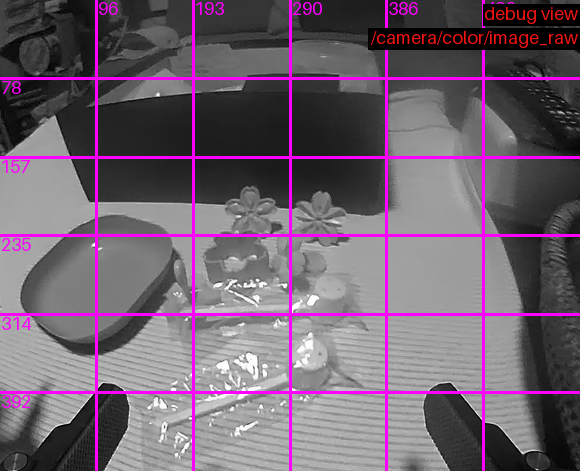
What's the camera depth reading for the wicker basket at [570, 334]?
137 millimeters from the camera.

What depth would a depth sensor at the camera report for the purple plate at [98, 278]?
Maybe 274 millimeters.

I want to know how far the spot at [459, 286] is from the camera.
Maybe 257 millimeters.

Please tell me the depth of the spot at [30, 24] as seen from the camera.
Depth: 1280 millimeters.

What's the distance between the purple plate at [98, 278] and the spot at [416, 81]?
957 millimeters

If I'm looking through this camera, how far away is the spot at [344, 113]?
274 millimeters, roughly.

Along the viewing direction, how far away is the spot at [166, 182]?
It's roughly 347 millimeters from the lens.

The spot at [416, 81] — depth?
Roughly 917 millimeters from the viewpoint.

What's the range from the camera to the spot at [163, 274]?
258 millimeters, roughly.

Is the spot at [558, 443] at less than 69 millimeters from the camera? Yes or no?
No.

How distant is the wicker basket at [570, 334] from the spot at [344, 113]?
Roughly 222 millimeters in a straight line.

